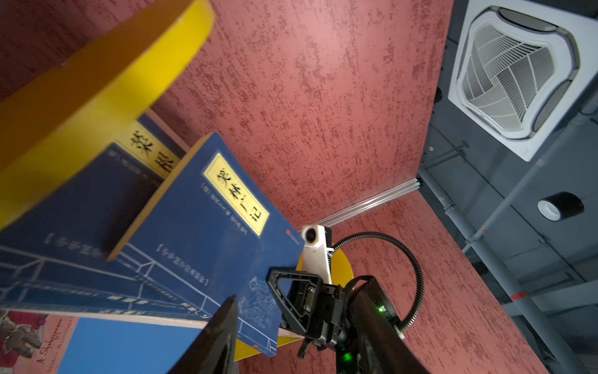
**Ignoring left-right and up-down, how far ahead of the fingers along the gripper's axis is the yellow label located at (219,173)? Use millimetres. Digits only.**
126

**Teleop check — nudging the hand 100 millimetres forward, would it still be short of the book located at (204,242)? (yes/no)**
no

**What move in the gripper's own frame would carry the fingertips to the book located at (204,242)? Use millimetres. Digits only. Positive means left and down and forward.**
+75, +29, +76

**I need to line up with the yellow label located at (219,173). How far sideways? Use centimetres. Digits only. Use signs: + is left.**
+7.2

